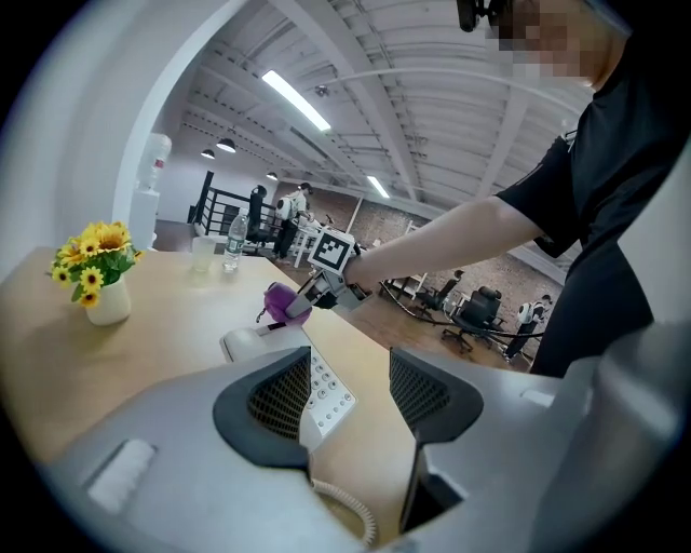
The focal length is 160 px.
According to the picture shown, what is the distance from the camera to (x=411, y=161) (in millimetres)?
2880

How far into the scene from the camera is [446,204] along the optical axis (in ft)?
13.651

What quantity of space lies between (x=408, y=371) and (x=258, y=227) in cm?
281.2

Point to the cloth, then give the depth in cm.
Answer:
(283,302), 31.2 cm

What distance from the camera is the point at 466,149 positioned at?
1864mm

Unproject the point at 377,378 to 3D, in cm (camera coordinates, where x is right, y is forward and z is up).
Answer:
(7.2, 35.0, -25.5)

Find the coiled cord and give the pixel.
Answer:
[355, 504]

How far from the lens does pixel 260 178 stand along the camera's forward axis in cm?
484.8

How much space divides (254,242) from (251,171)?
13.035 feet

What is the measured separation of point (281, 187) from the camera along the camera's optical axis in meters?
5.152

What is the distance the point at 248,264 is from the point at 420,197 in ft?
17.149

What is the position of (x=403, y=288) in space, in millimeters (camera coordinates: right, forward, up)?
(1349, 3803, -381)

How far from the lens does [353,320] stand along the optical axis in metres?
2.348

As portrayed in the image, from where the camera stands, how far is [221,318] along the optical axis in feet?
1.070

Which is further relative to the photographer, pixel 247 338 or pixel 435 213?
pixel 435 213

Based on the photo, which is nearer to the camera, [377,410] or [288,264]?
[377,410]

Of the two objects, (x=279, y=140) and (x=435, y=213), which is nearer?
(x=279, y=140)

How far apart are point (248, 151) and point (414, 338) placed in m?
6.833

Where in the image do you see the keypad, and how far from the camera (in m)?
[324,392], 0.236 m

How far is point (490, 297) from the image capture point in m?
2.687
